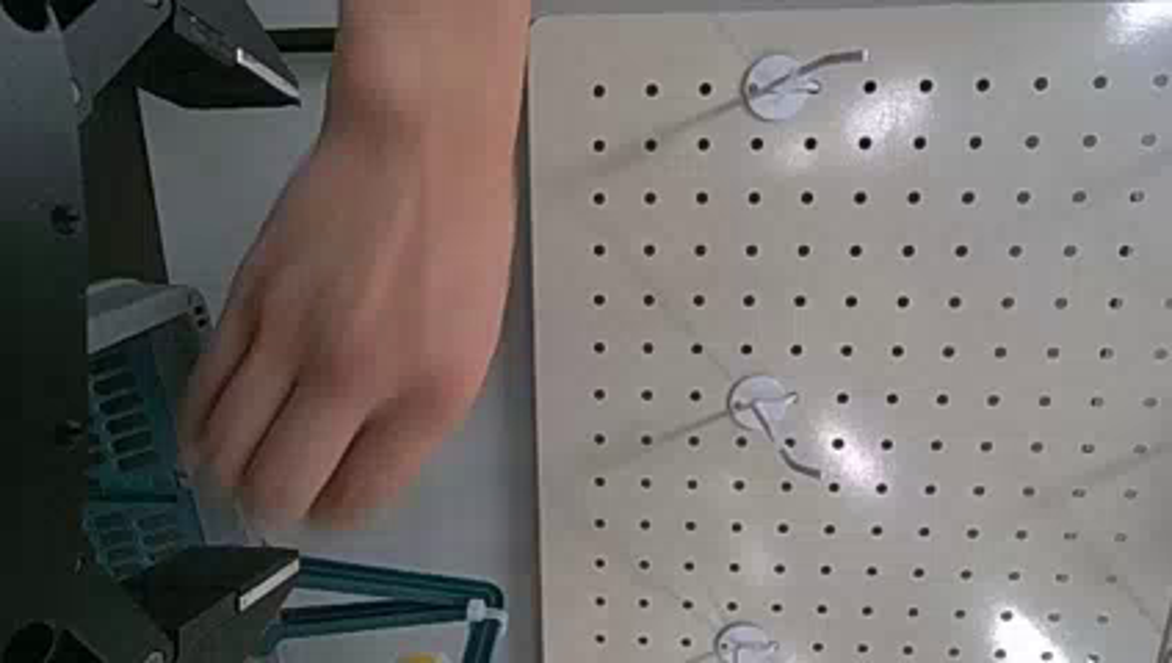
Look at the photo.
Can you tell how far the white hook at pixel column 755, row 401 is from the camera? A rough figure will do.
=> Around 36 cm.
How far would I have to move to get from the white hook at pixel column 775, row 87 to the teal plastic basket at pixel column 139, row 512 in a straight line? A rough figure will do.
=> Around 36 cm.
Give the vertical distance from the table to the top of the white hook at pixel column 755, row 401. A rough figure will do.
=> Around 6 cm.
